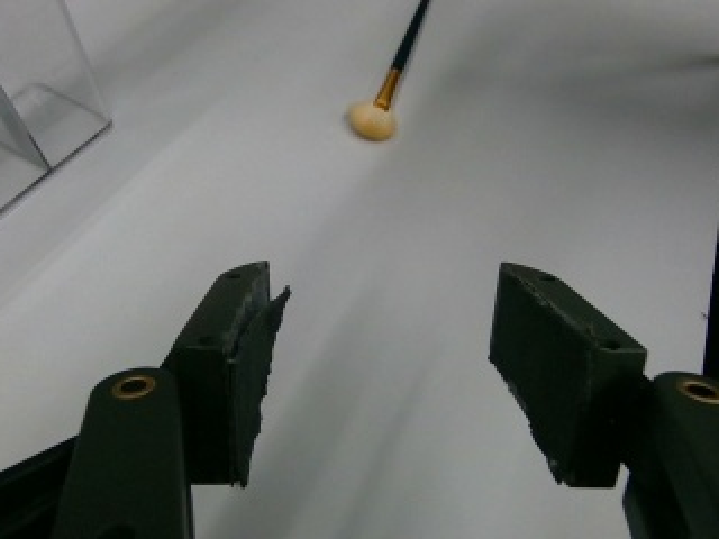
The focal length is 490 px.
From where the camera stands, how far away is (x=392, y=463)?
0.178 meters

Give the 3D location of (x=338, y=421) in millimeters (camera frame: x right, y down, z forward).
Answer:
(-8, 57, 183)

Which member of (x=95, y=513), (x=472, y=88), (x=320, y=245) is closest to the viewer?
(x=95, y=513)

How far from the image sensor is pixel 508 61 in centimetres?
31.1

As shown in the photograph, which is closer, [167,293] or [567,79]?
[167,293]

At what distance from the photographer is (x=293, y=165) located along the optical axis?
24.6cm

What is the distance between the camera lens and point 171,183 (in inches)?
9.13

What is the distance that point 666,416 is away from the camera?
64 mm

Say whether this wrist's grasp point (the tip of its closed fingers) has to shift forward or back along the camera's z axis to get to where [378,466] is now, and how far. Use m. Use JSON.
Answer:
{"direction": "forward", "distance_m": 0.063}

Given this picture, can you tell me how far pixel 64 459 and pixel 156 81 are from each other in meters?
0.253

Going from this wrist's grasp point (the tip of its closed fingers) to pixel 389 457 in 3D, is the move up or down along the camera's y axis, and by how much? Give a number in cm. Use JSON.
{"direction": "down", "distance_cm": 6.1}

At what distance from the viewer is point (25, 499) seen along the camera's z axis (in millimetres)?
60

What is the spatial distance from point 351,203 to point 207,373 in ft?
0.573

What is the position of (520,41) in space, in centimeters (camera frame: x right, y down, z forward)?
(10.6, -15.0, 32.3)

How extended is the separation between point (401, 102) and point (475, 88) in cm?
4.9

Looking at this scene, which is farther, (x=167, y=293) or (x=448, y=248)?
(x=448, y=248)

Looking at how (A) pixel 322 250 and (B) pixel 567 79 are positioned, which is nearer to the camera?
(A) pixel 322 250

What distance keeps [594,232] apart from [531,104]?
9.3cm

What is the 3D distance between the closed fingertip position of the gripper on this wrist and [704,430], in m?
0.066

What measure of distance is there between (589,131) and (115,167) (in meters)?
0.258

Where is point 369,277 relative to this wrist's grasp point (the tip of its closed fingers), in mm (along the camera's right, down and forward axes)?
(-1, -4, 104)

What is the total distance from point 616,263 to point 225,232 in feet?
0.608

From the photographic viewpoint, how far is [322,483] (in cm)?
17.1

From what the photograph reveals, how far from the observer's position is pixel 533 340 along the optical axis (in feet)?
0.285

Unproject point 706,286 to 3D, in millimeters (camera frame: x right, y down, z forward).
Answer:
(165, 8, 236)

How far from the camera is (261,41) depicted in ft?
0.969

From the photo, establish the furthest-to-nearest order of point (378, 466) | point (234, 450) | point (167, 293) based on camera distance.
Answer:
point (167, 293), point (378, 466), point (234, 450)
